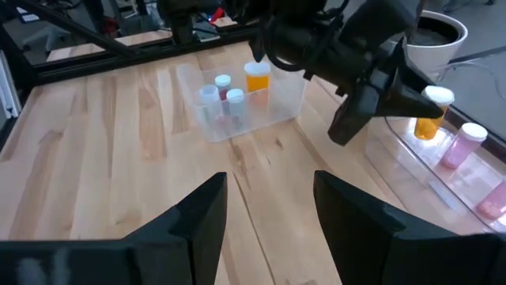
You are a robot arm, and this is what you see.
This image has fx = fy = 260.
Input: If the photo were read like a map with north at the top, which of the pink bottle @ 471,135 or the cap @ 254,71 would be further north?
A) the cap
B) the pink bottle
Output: A
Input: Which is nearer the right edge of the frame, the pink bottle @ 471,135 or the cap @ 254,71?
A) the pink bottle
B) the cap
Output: A
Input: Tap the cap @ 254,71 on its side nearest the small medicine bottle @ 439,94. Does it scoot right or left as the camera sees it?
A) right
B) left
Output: B
